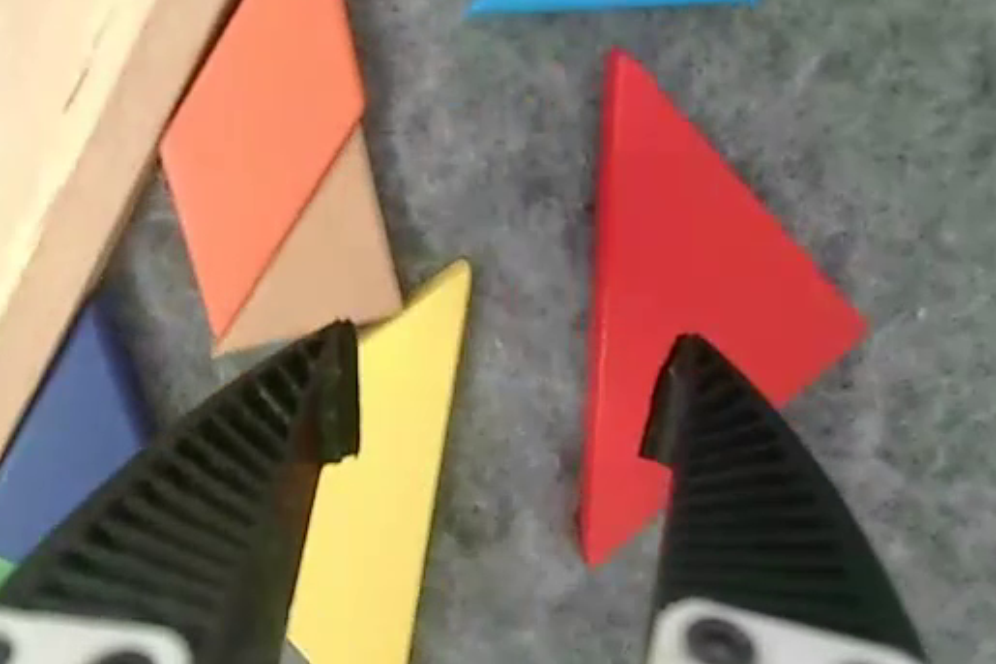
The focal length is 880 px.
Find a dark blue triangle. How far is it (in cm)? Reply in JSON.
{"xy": [72, 430], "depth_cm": 15.5}
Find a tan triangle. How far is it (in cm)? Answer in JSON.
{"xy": [322, 262], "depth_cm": 15.3}
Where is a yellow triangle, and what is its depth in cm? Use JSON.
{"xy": [381, 486], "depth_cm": 16.2}
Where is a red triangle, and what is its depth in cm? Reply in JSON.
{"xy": [679, 273], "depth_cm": 15.4}
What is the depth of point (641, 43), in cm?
15.4
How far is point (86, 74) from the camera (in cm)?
14.9
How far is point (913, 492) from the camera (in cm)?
17.3
